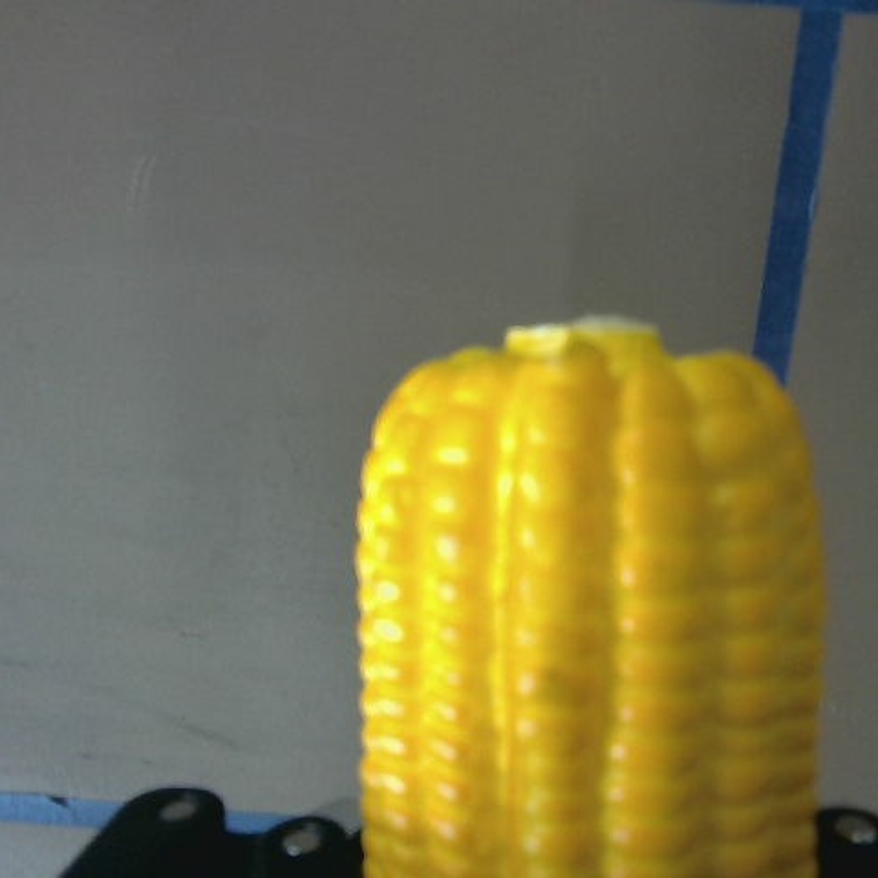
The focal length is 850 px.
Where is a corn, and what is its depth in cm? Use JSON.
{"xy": [589, 558], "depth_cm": 9.2}
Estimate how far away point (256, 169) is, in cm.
20.3
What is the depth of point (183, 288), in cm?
21.0
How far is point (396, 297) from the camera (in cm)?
21.0
